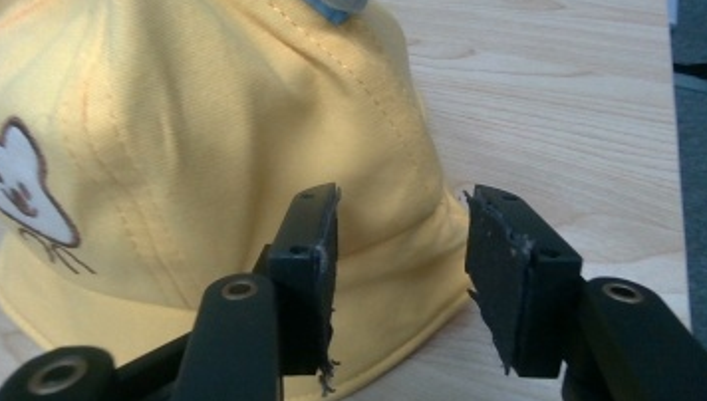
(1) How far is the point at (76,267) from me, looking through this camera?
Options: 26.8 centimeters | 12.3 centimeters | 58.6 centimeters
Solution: 12.3 centimeters
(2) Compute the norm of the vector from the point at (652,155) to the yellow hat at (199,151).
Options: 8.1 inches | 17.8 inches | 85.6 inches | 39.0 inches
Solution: 8.1 inches
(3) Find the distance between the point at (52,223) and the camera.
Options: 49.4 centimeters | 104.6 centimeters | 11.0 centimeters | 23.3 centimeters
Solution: 11.0 centimeters
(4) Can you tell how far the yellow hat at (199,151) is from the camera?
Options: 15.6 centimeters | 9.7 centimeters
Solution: 9.7 centimeters
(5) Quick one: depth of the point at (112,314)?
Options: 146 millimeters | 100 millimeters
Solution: 146 millimeters
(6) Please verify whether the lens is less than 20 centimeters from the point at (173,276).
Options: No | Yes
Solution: Yes
